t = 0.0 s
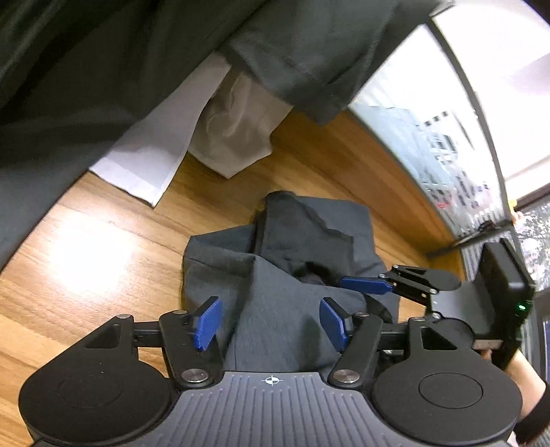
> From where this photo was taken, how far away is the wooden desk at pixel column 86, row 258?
The wooden desk at pixel column 86, row 258 is at a depth of 181 millimetres.
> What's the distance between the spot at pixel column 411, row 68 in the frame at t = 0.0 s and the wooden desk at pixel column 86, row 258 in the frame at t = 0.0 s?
The distance separating the spot at pixel column 411, row 68 in the frame at t = 0.0 s and the wooden desk at pixel column 86, row 258 in the frame at t = 0.0 s is roughly 467 millimetres.
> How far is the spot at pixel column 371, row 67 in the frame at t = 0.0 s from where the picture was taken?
The spot at pixel column 371, row 67 in the frame at t = 0.0 s has a depth from the camera of 169 millimetres.
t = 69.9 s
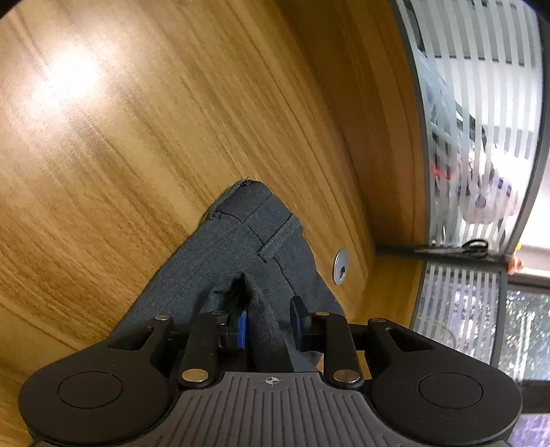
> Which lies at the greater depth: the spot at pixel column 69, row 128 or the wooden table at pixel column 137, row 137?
Depth comparison of the spot at pixel column 69, row 128 and the wooden table at pixel column 137, row 137: the farther is the wooden table at pixel column 137, row 137.
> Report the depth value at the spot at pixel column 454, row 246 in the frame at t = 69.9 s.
The distance from the camera to the spot at pixel column 454, row 246 in the frame at t = 69.9 s is 470 millimetres.
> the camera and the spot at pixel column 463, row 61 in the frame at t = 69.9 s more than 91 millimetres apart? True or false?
True.
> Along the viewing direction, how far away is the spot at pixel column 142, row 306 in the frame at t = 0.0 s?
Along the camera's viewing axis, the spot at pixel column 142, row 306 in the frame at t = 0.0 s is 202 millimetres out.
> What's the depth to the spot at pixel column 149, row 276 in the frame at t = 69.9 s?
In camera coordinates, the spot at pixel column 149, row 276 in the frame at t = 69.9 s has a depth of 150 millimetres.
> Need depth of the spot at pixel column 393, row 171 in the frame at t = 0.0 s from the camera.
From where the picture was taken, the spot at pixel column 393, row 171 in the frame at t = 0.0 s is about 474 millimetres away.
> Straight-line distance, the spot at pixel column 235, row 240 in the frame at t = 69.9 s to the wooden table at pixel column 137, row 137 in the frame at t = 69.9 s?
The Euclidean distance from the spot at pixel column 235, row 240 in the frame at t = 69.9 s to the wooden table at pixel column 137, row 137 in the frame at t = 69.9 s measures 99 millimetres.
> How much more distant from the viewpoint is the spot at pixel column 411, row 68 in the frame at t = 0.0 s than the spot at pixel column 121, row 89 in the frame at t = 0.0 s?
Relative to the camera, the spot at pixel column 411, row 68 in the frame at t = 0.0 s is deeper than the spot at pixel column 121, row 89 in the frame at t = 0.0 s by 124 millimetres.
